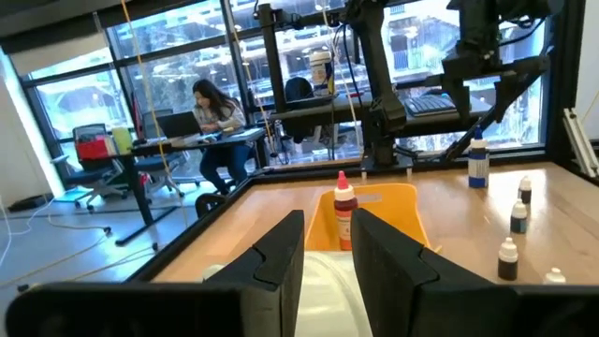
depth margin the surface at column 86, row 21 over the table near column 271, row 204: 2.71 metres
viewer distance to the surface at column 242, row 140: 2.34 metres
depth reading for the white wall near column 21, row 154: 3.75 metres
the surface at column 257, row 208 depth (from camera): 0.73 metres
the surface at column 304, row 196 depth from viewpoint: 0.76 metres
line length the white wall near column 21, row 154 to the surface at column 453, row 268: 5.13 metres
